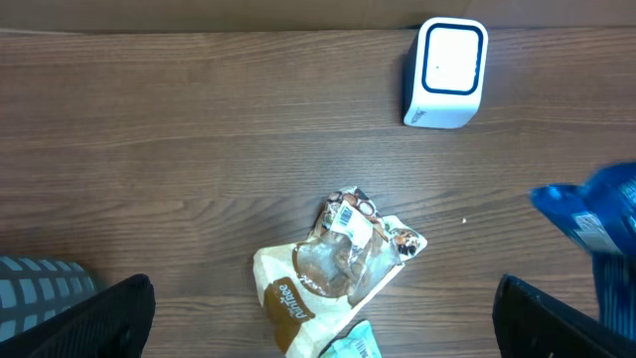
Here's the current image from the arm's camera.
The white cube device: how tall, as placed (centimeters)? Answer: 9.1
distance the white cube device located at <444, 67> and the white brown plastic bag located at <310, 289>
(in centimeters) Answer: 31.8
